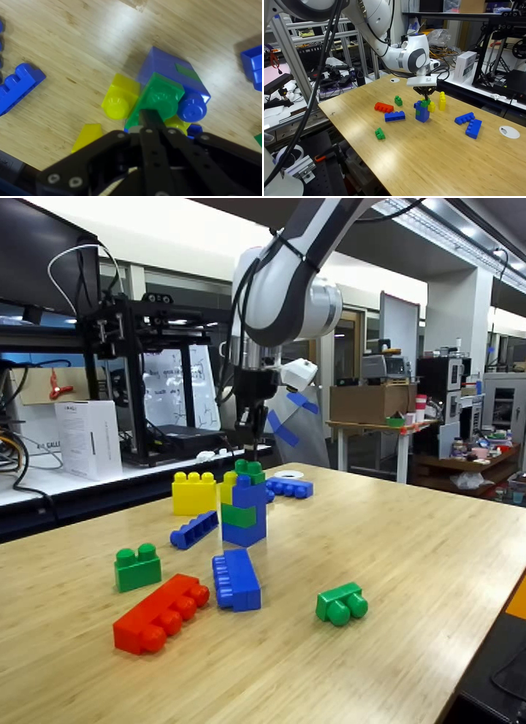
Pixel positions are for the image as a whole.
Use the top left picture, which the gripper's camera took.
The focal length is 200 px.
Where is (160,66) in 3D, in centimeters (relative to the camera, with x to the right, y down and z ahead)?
(3.0, -3.3, 20.9)

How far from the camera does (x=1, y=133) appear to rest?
1.307 ft

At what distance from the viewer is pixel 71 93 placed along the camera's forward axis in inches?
13.28

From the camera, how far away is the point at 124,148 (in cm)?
11.7

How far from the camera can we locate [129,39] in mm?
289

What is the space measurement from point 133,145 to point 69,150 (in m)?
0.313

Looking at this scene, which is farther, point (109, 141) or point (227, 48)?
point (227, 48)

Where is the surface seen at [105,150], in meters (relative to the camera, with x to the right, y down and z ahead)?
(-0.013, 0.028, 0.104)

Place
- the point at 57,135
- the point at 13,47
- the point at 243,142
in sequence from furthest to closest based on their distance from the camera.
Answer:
the point at 57,135, the point at 243,142, the point at 13,47

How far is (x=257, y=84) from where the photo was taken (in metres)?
0.273

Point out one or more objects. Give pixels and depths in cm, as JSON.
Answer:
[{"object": "green block", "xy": [165, 84], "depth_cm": 16.7}]

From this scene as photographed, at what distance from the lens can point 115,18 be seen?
278 millimetres

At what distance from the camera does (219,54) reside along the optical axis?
0.287m

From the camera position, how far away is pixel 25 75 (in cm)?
30.2

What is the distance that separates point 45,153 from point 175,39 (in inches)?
13.20

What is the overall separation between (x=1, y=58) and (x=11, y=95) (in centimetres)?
6.6

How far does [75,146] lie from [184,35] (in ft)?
0.747

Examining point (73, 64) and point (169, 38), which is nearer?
point (169, 38)
